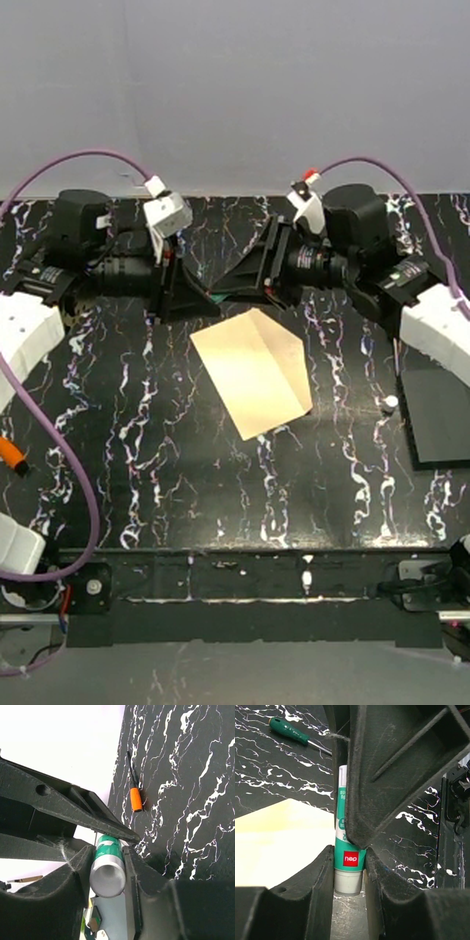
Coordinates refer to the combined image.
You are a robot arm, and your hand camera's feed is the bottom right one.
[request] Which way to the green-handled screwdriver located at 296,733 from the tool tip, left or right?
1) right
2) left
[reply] 2
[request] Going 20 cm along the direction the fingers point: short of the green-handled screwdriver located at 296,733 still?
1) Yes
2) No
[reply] 1
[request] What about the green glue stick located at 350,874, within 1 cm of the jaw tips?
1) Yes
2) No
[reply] 2
